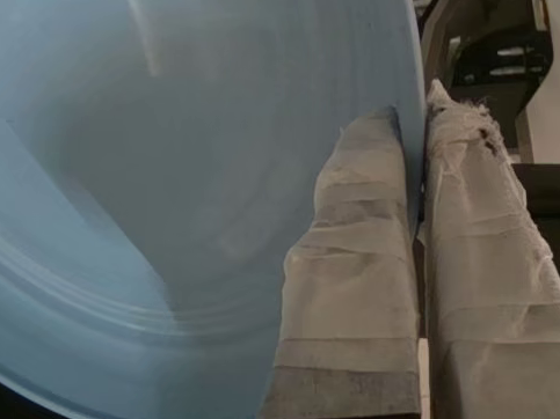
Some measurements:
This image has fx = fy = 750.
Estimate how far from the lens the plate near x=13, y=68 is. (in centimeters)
Approximately 22.5 centimeters
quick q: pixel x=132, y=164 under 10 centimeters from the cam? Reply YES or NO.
NO
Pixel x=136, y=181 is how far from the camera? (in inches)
Approximately 8.9 inches
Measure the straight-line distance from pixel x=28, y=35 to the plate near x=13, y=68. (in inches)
Approximately 0.5 inches
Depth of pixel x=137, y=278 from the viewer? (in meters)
Approximately 0.230 meters
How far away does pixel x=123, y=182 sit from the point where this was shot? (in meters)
Approximately 0.227 meters
